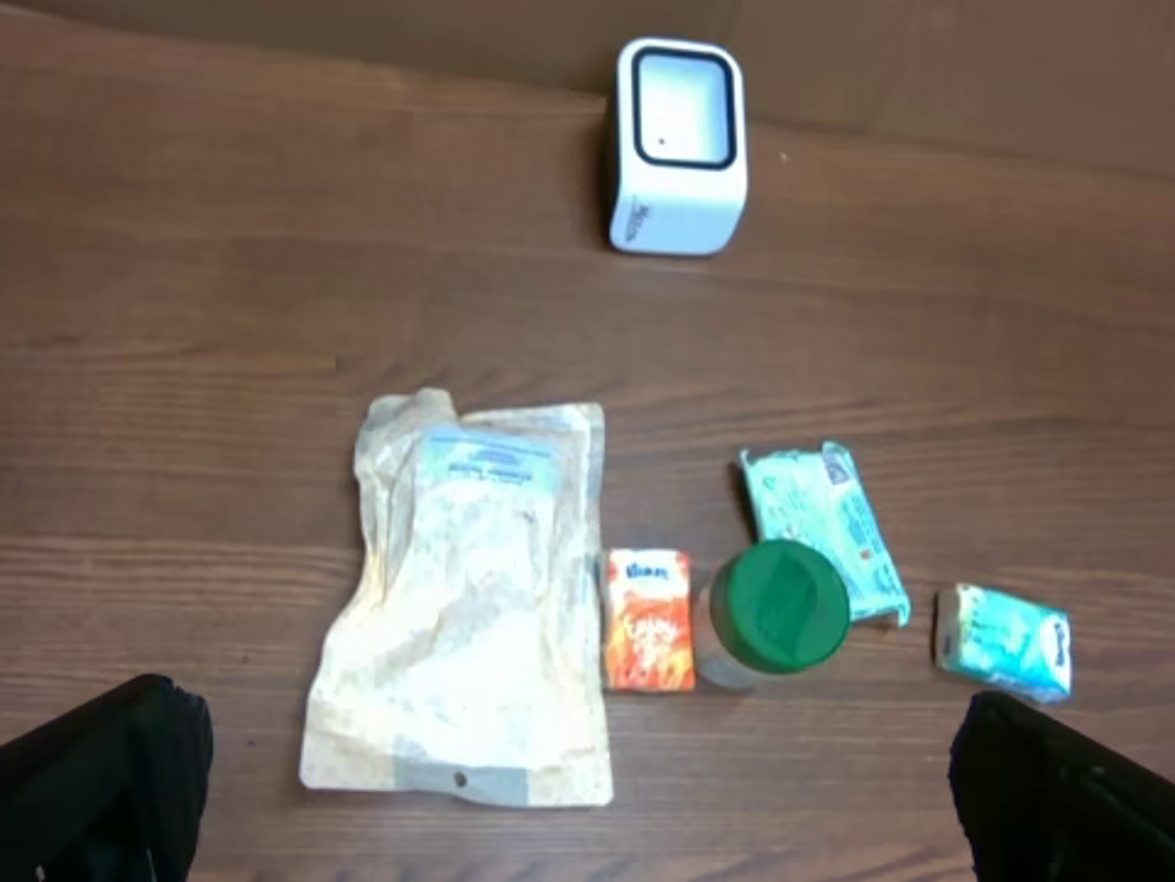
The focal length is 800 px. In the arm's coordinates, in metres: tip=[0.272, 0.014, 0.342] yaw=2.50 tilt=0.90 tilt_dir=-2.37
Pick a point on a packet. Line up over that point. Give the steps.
Packet: pixel (649, 662)
Spot straight below the gripper: (433, 786)
Offset right in the image ≈ 0.110 m
Offset up in the image ≈ 0.063 m
Image right, in the arm's axes = (cos(yaw), sin(yaw)) = (cos(2.50), sin(2.50)) = (-0.801, 0.598)
Image up, in the arm's axes = (-sin(yaw), cos(yaw)) = (-0.598, -0.801)
Move = offset right × image right + offset up × image up = 0.110 × (-0.801, 0.598) + 0.063 × (-0.598, -0.801) = (-0.126, 0.015) m
New position = tip + move = (0.272, 0.014) + (-0.126, 0.015) = (0.146, 0.029) m
Length of the move = √((-0.126)² + 0.015²) = 0.127 m
Already lined up (within 0.02 m)? 0.127 ≥ 0.02, so no
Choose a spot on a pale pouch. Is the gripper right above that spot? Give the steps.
Pale pouch: pixel (458, 689)
Spot straight below the gripper: (433, 786)
Offset right in the image ≈ 0.009 m
Offset up in the image ≈ 0.045 m
Image right, in the arm's axes = (cos(yaw), sin(yaw)) = (cos(2.50), sin(2.50)) = (-0.801, 0.598)
Image up, in the arm's axes = (-sin(yaw), cos(yaw)) = (-0.598, -0.801)
Move = offset right × image right + offset up × image up = 0.009 × (-0.801, 0.598) + 0.045 × (-0.598, -0.801) = (-0.034, -0.031) m
New position = tip + move = (0.272, 0.014) + (-0.034, -0.031) = (0.238, -0.017) m
Length of the move = √((-0.034)² + (-0.031)²) = 0.046 m
Lined up (within 0.02 m)? 0.046 ≥ 0.02, so no
